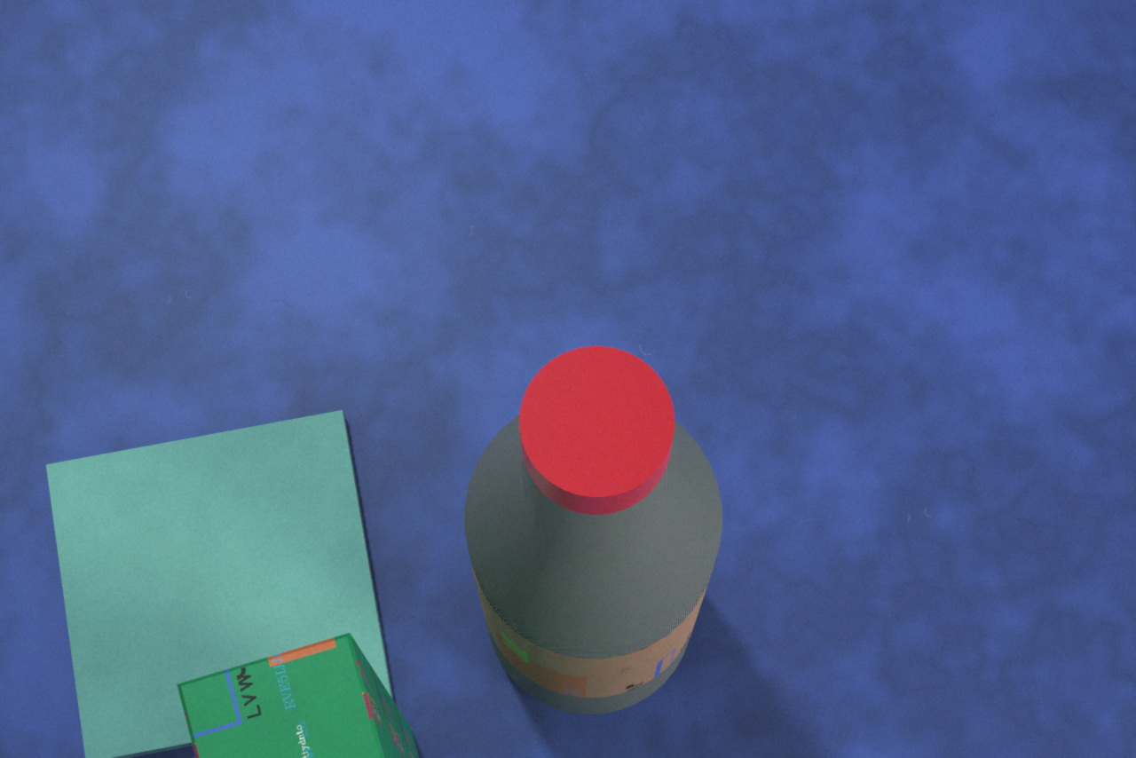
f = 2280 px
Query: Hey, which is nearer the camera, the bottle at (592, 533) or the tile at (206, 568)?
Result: The bottle
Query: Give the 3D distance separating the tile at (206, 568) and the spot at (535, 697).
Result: 10 cm
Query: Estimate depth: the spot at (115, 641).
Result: 65 cm
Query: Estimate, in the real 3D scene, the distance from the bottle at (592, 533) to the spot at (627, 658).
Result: 9 cm
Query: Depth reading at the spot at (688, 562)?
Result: 51 cm
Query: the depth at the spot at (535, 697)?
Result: 65 cm
